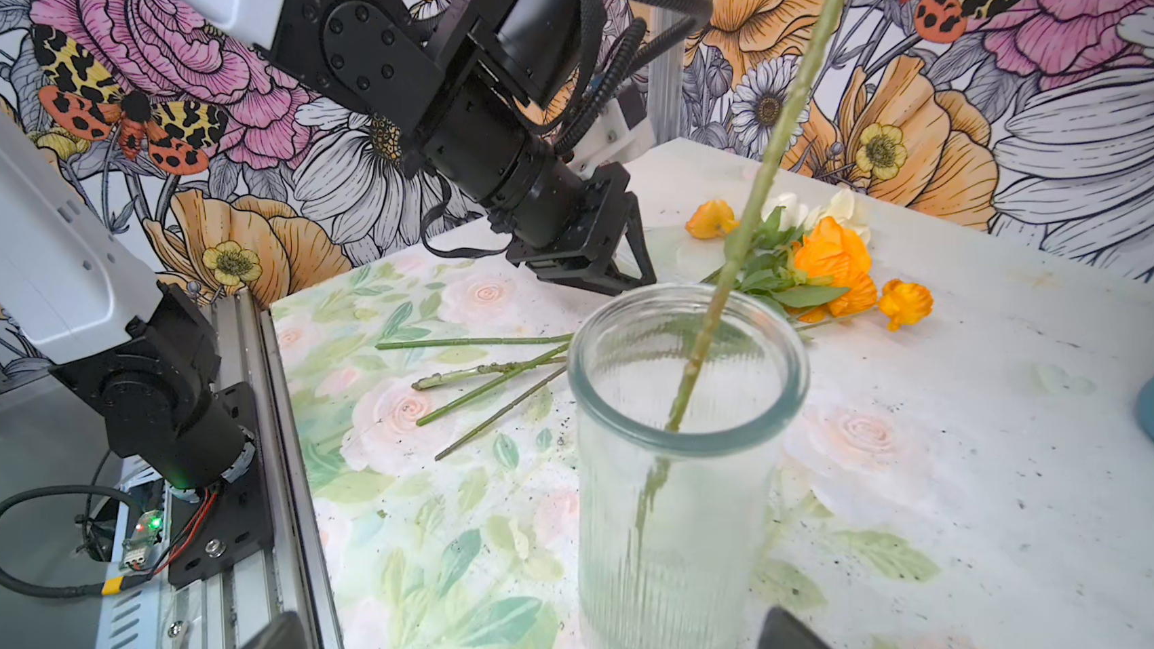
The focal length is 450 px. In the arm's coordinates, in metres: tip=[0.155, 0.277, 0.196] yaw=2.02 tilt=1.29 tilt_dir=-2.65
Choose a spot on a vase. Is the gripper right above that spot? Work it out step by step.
Vase: pixel (668, 640)
Where the gripper would land: below the image
Error right in the image ≈ 0.044 m
Error up in the image ≈ 0.034 m
Image right, in the arm's axes = (cos(yaw), sin(yaw)) = (cos(2.02), sin(2.02)) = (-0.434, 0.901)
Image up, in the arm's axes = (-sin(yaw), cos(yaw)) = (-0.901, -0.434)
Move = error right × image right + error up × image up = 0.044 × (-0.434, 0.901) + 0.034 × (-0.901, -0.434) = (-0.050, 0.025) m
Goal = tip + move = (0.155, 0.277) + (-0.050, 0.025) = (0.105, 0.302) m
Distance to move = √((-0.050)² + 0.025²) = 0.056 m
Lined up (within 0.02 m)? 0.056 ≥ 0.02, so no
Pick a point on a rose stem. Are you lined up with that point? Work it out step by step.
Rose stem: pixel (469, 433)
Where the gripper would land: below the image
Error right in the image ≈ -0.077 m
Error up in the image ≈ 0.219 m
Image right, in the arm's axes = (cos(yaw), sin(yaw)) = (cos(2.02), sin(2.02)) = (-0.434, 0.901)
Image up, in the arm's axes = (-sin(yaw), cos(yaw)) = (-0.901, -0.434)
Move = error right × image right + error up × image up = -0.077 × (-0.434, 0.901) + 0.219 × (-0.901, -0.434) = (-0.164, -0.164) m
Goal = tip + move = (0.155, 0.277) + (-0.164, -0.164) = (-0.009, 0.113) m
Distance to move = √((-0.164)² + (-0.164)²) = 0.232 m
Lined up (within 0.02 m)? 0.232 ≥ 0.02, so no
